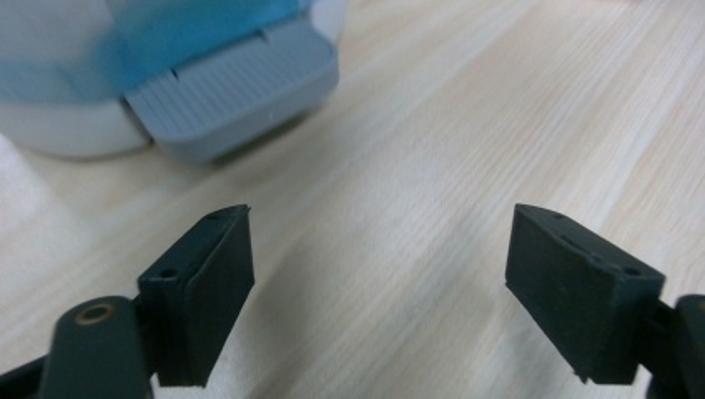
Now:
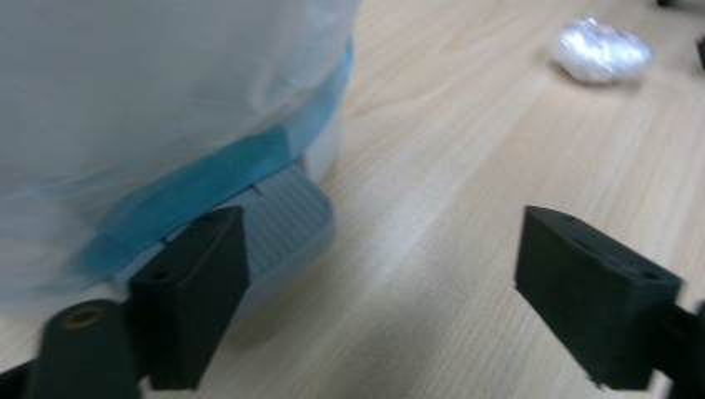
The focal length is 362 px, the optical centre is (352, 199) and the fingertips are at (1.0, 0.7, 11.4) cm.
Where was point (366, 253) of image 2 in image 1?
[364, 119]
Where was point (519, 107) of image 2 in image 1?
[523, 3]
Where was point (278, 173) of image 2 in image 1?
[285, 26]
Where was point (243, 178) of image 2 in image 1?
[251, 17]
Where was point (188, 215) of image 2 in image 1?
[199, 47]
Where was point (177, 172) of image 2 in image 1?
out of view
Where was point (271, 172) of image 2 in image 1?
[279, 19]
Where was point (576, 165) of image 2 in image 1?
[574, 56]
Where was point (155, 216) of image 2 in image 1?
[166, 39]
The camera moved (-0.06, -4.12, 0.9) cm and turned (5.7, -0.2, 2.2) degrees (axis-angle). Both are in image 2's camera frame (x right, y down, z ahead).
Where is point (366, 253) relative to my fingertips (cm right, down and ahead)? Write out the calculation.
Same point in image 1: (364, 119)
Lens distortion: small
Without the rotation = (364, 119) rotated by (-5.7, 0.2, -2.2) degrees = (363, 156)
Disparity in y = 156 - 253 = -97 px
Pixels from centre = 156 - 199 = -43 px
Depth = (focal length * move down - pixels from centre * move ahead) / disparity = (362 * (-4.12) - (-43) * 0.9) / (-97) = (-1491.44 - (-38.7)) / (-97) = -1452.74 / (-97) = 15.0 cm
Right of the camera = (x - centre x) * depth / focal length = (366 - 352) * 15.0 / 362 = 0.6 cm
Down from the camera = (y - centre y) * depth / focal length = (253 - 199) * 15.0 / 362 = 2.2 cm
Offset = (right, down, depth) - fingertips = (0.6, 2.2, 15.0) - (1.0, 0.7, 11.4) = (-0.4, 1.5, 3.6) cm
Is that point where the fingertips would close? no
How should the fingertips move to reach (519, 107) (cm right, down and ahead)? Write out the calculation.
Same point in image 1: (523, 3)
Lens distortion: small
Without the rotation = (523, 3) rotated by (-5.7, 0.2, -2.2) degrees = (510, 41)
Disparity in y = 41 - 107 = -66 px
Pixels from centre = 41 - 199 = -158 px
Depth = (focal length * move down - pixels from centre * move ahead) / disparity = (362 * (-4.12) - (-158) * 0.9) / (-66) = (-1491.44 - (-142.2)) / (-66) = -1349.24 / (-66) = 20.4 cm
Right of the camera = (x - centre x) * depth / focal length = (519 - 352) * 20.4 / 362 = 9.4 cm
Down from the camera = (y - centre y) * depth / focal length = (107 - 199) * 20.4 / 362 = -5.2 cm
Offset = (right, down, depth) - fingertips = (9.4, -5.2, 20.4) - (1.0, 0.7, 11.4) = (8.4, -5.9, 9.0) cm
Is that point where the fingertips would close? no
